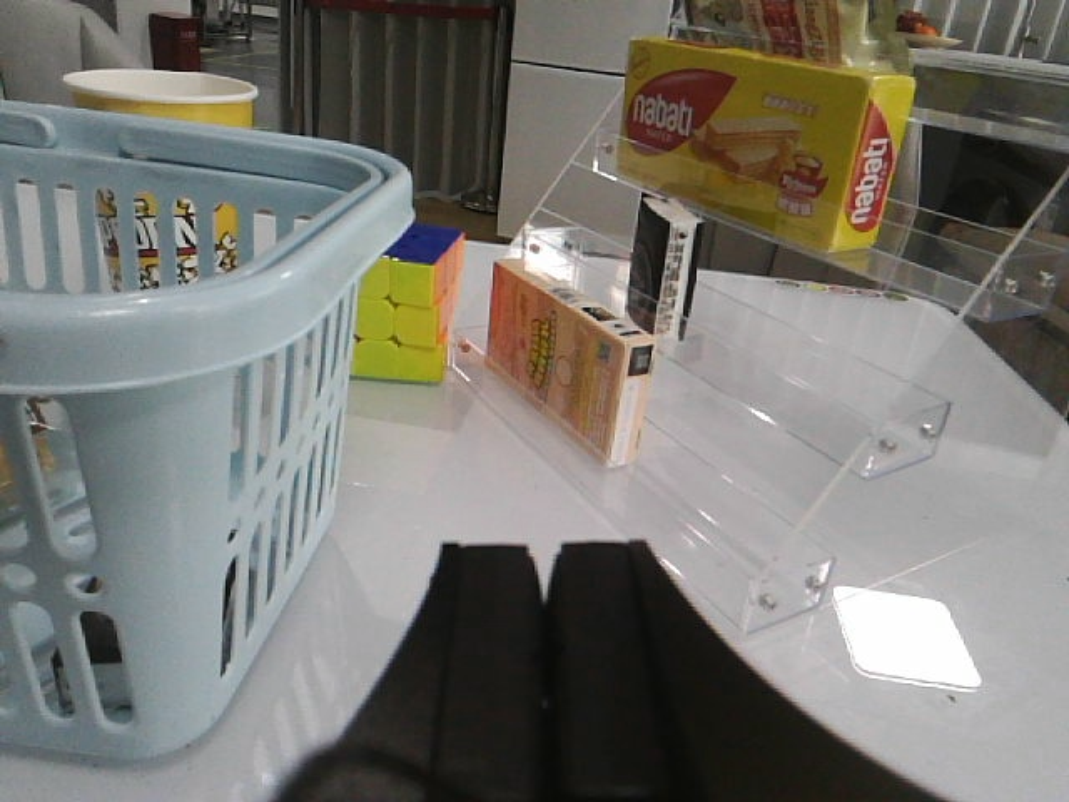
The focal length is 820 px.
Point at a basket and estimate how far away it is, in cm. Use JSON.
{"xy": [172, 413], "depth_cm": 21.2}
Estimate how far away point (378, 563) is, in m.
0.40
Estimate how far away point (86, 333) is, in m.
0.18
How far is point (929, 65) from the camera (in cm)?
45.2
